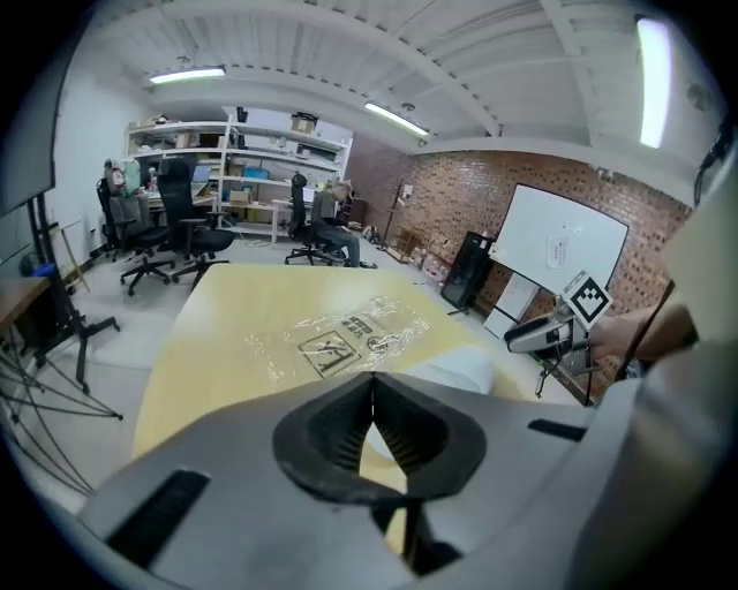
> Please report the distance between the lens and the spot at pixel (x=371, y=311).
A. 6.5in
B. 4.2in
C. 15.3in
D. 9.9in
C. 15.3in
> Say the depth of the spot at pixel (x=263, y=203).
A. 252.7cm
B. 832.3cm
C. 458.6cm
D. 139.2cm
A. 252.7cm
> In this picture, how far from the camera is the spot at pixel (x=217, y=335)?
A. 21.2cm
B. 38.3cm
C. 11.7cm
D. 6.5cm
A. 21.2cm
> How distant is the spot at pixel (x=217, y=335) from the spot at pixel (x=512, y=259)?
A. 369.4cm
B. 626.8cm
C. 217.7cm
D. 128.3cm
C. 217.7cm
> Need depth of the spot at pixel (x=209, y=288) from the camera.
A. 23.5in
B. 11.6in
B. 11.6in
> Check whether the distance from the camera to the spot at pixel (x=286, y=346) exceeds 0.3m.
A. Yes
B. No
B. No
